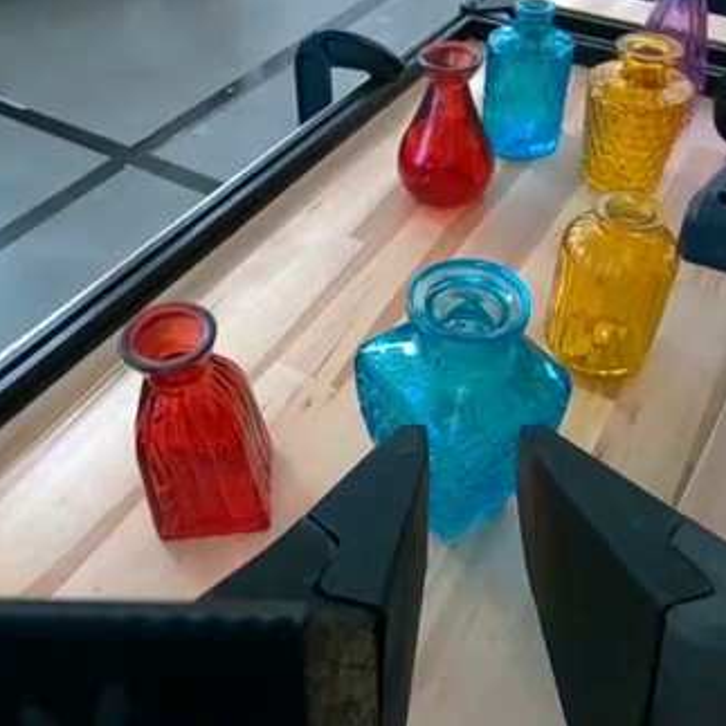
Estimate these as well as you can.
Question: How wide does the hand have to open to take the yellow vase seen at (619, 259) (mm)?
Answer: The true width of the yellow vase seen at (619, 259) is 58 mm.

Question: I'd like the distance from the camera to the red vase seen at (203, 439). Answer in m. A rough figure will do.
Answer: Relative to the camera, the red vase seen at (203, 439) sits at a depth of 0.30 m.

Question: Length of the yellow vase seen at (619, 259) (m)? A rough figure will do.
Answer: Physically, the yellow vase seen at (619, 259) is about 0.10 m in length.

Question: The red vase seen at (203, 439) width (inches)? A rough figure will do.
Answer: For the red vase seen at (203, 439), the width is 2 in.

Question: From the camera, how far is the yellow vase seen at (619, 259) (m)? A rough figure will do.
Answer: Seen from the camera, the yellow vase seen at (619, 259) lies at a depth of 0.36 m.

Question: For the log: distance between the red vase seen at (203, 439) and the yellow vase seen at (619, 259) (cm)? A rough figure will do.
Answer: The distance of the red vase seen at (203, 439) from the yellow vase seen at (619, 259) is about 21 cm.

